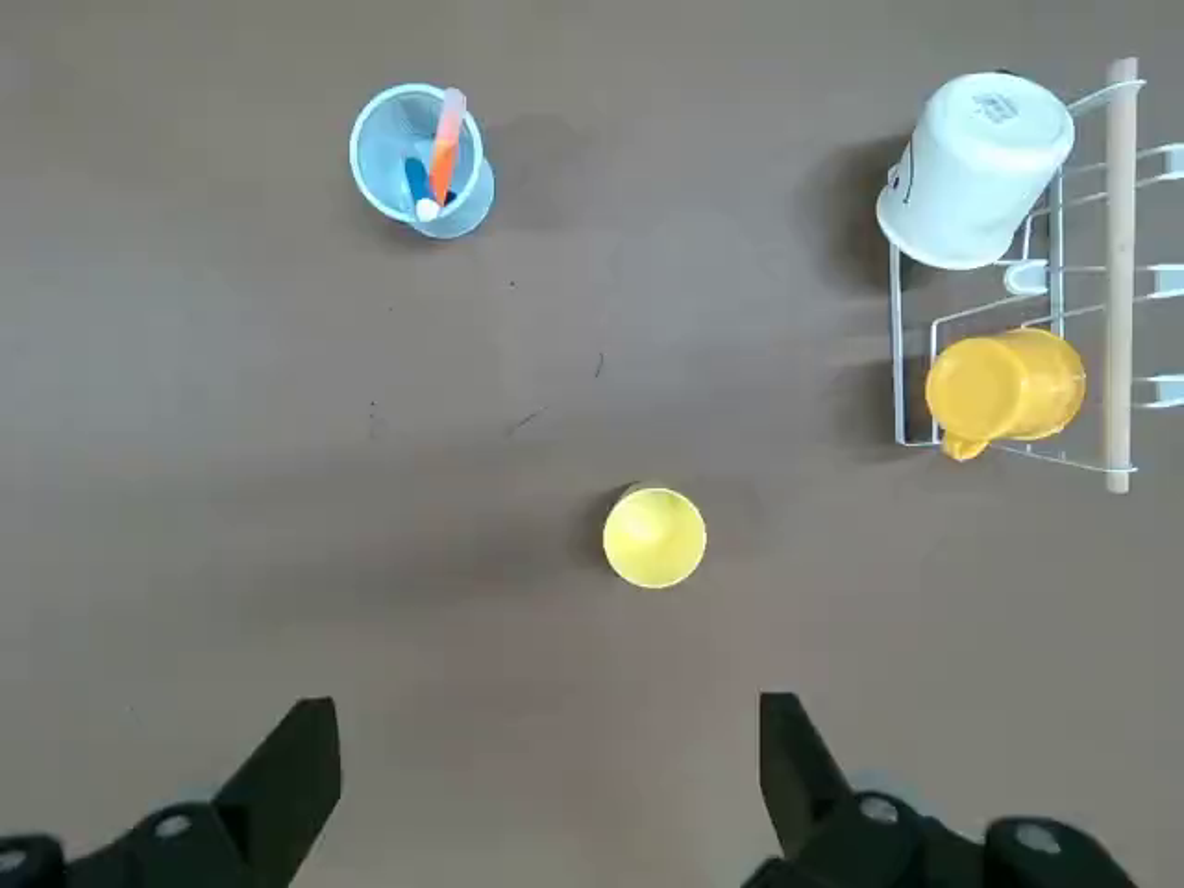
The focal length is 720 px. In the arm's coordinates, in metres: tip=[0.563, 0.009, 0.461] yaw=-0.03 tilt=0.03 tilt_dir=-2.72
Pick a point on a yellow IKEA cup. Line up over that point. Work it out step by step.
Yellow IKEA cup: at (655, 531)
Going straight down, the gripper lands at: (598, 443)
Error right in the image ~ 0.045 m
Error up in the image ~ -0.059 m
Image right, in the arm's axes = (cos(yaw), sin(yaw)) = (cos(-0.03), sin(-0.03)) = (1.000, -0.030)
Image up, in the arm's axes = (-sin(yaw), cos(yaw)) = (0.030, 1.000)
Move = error right * image right + error up * image up = 0.045 * (1.000, -0.030) + (-0.059) * (0.030, 1.000) = (0.043, -0.060) m
Goal = tip + move = (0.563, 0.009) + (0.043, -0.060) = (0.606, -0.051) m
Length of the move = sqrt(0.043**2 + (-0.060)**2) = 0.074 m
Lined up before moving (within 0.02 m)? 0.074 >= 0.02, so no
